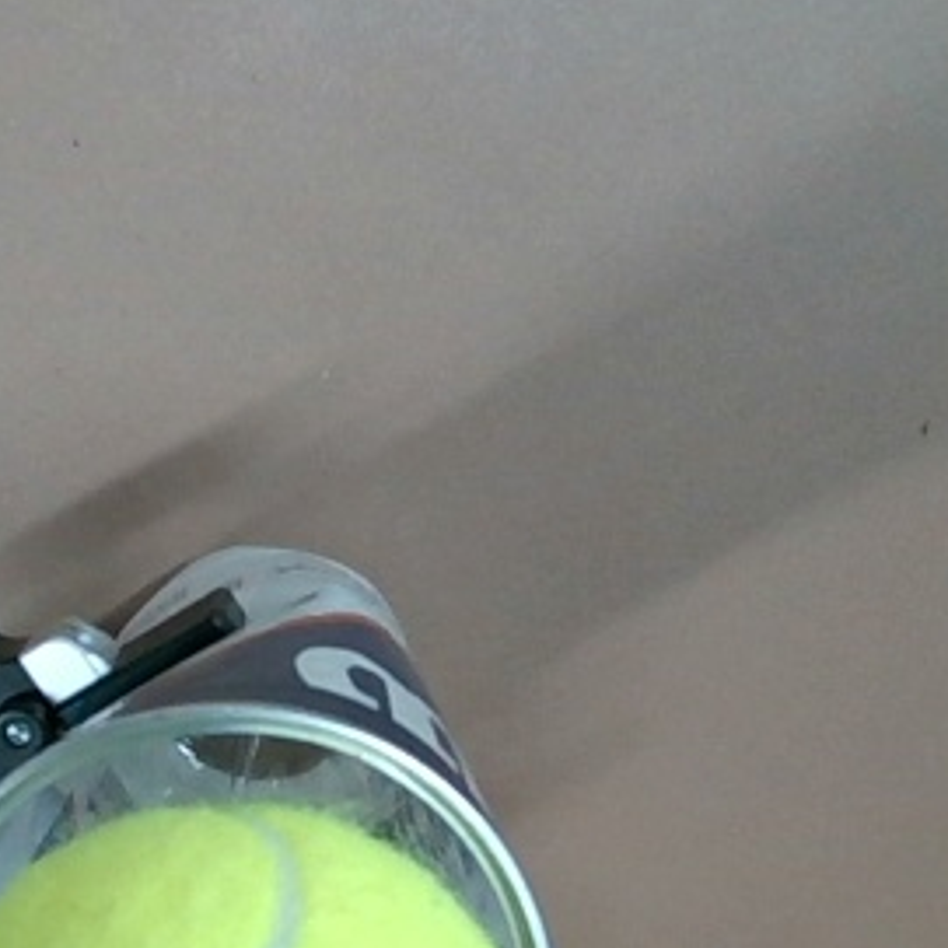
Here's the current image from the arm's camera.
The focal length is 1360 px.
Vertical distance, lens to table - 338 mm
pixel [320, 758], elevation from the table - 176 mm
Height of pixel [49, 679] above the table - 103 mm
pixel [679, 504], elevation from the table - 0 mm
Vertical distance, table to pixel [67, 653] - 101 mm
